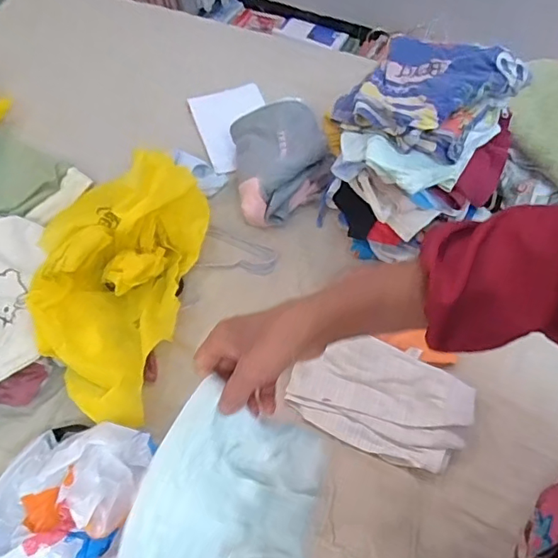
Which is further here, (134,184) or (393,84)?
(134,184)

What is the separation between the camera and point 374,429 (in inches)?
27.14

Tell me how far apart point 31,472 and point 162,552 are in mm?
343

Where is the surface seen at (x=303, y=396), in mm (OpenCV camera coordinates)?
(37, 171, 718)

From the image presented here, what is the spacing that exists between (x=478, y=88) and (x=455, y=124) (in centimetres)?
5.5

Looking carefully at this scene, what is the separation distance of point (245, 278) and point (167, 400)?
24.6 centimetres

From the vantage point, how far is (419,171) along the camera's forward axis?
0.647 m

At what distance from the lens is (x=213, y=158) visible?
0.993 metres

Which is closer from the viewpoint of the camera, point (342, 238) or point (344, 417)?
point (344, 417)

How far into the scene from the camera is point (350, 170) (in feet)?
2.379

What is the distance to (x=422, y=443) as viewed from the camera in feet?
2.178

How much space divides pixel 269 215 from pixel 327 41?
150.9 cm

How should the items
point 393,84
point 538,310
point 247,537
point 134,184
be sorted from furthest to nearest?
point 134,184 > point 393,84 > point 247,537 > point 538,310

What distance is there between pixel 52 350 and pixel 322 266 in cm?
43.6

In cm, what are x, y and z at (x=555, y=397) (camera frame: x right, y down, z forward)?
(38.5, 16.5, 67.2)

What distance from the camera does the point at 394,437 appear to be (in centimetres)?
67.9

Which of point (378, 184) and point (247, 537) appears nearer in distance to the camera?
point (247, 537)

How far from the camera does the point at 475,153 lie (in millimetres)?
697

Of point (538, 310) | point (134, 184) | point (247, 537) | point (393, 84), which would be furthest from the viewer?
point (134, 184)

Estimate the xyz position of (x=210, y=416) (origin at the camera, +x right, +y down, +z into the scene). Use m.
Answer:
(-0.061, 0.122, 0.441)

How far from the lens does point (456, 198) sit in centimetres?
68.3

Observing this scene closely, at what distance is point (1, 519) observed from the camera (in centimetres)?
62.4

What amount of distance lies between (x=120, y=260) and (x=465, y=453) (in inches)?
22.97
